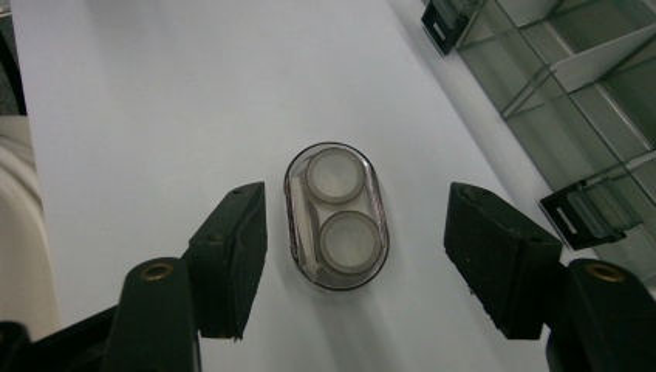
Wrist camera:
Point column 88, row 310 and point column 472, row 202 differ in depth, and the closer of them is point column 472, row 202.
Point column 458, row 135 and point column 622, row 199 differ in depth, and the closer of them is point column 622, row 199.
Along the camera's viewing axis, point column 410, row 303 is 147 millimetres out.
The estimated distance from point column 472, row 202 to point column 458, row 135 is 101 millimetres.
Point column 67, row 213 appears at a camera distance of 155 millimetres.
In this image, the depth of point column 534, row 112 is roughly 155 millimetres.
